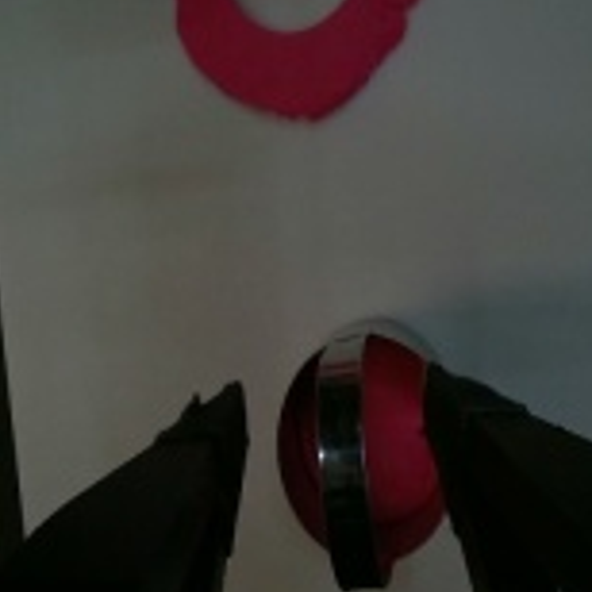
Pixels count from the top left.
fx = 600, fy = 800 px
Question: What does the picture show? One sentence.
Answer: Two dark gripper fingers are on either side of a rounded red object with a shiny metal band across it, on a pale surface with a curved pinkish-red shape farther up.

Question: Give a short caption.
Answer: Gripper over a shiny metal band

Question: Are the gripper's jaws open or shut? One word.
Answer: Open

Question: From where this photo was taken, how far away is point 344,78? Measure in inches.
Answer: Around 8.0 inches.

Question: If I drew a straight line from the point near 336,397 to point 394,221, how long would it be? Measure in inches.
Answer: Around 2.9 inches.

Question: Less than 3.7 inches from the camera: is that where point 94,282 is?
Answer: No.

Question: Need depth of point 155,51 from the camera. Measure in inches.
Answer: Around 8.6 inches.

